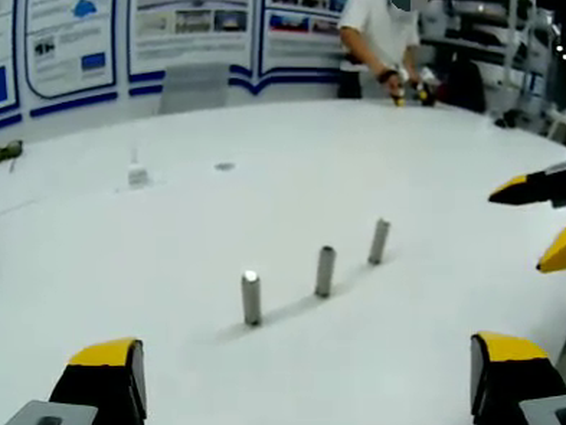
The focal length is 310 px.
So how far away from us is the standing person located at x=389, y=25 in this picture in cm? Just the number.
133.9
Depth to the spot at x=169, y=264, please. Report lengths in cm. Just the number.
33.4
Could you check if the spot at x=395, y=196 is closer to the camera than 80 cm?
Yep.
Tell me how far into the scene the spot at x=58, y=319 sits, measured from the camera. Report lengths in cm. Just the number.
24.1
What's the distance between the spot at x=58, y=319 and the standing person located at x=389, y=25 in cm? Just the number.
175.4
